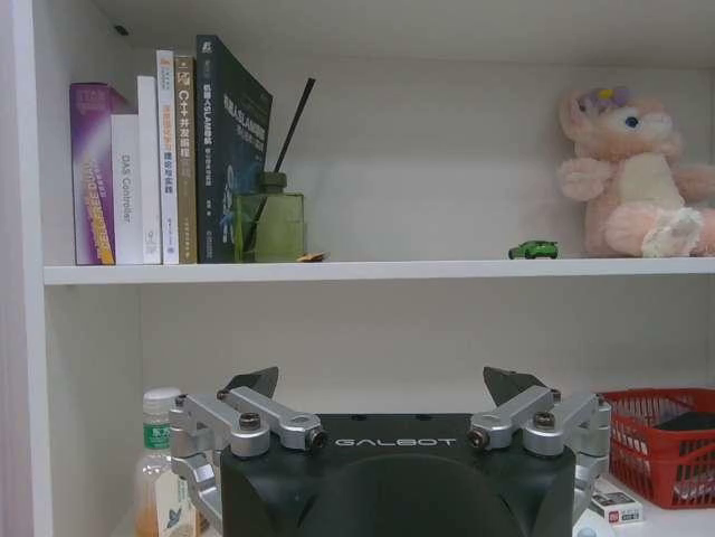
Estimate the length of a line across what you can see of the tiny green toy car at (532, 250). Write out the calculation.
Real size ~ 6.8 cm
Edge pixels: (509, 250), (558, 250)
Size in pixels = 558 - 509 = 49 px
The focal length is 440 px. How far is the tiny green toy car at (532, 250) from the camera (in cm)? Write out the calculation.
Depth = focal length * real size / size in pixels = 440 * 6.8 / 49 = 61.1 cm
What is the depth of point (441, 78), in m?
0.70
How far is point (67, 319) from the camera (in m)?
0.47
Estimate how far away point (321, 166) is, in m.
0.69
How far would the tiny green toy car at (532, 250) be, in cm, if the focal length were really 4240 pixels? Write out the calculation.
Depth = focal length * real size / size in pixels = 4240 * 6.8 / 49 = 588.4 cm
